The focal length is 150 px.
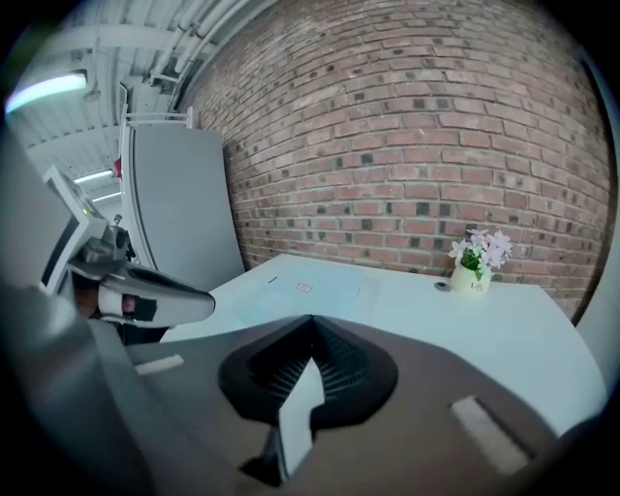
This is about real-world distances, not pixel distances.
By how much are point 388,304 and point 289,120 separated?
782mm

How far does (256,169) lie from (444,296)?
94.3 centimetres

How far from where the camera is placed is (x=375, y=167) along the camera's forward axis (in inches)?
17.25

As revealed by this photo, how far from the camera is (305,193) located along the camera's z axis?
0.602 metres

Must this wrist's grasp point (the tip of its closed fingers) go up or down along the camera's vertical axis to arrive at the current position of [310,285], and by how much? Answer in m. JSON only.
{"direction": "down", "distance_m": 0.056}

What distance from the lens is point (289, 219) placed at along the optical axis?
689mm

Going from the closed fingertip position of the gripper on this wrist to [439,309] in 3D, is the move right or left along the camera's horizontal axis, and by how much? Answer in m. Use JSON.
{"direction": "right", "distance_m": 0.331}

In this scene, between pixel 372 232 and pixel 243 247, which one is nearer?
pixel 372 232

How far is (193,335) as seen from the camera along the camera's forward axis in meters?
0.282

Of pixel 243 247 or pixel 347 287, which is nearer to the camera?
pixel 347 287

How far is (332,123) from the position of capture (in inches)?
17.65

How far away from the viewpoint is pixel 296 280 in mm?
411

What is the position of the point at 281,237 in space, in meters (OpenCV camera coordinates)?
(-0.162, -0.035, 0.755)

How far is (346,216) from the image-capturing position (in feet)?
1.794

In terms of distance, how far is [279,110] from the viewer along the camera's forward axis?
0.524 m

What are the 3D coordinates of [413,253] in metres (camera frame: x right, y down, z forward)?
(0.356, 0.031, 0.459)

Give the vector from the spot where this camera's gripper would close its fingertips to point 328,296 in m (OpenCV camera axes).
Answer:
(0.050, 0.083, 0.259)

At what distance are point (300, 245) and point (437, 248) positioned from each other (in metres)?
0.563

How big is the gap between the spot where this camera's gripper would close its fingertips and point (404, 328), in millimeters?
297

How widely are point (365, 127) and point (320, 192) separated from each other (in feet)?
0.955

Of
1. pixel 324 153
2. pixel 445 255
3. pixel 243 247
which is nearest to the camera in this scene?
pixel 445 255

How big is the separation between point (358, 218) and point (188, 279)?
0.860 m

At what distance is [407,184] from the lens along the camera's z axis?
1.329 feet

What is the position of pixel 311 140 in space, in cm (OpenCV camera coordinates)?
(-0.4, -41.1, 51.1)

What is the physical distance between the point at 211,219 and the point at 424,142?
99.5 cm

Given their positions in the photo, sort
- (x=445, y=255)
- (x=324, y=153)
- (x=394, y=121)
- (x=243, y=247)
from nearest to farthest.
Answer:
(x=394, y=121) < (x=445, y=255) < (x=324, y=153) < (x=243, y=247)

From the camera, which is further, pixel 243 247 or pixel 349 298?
pixel 243 247
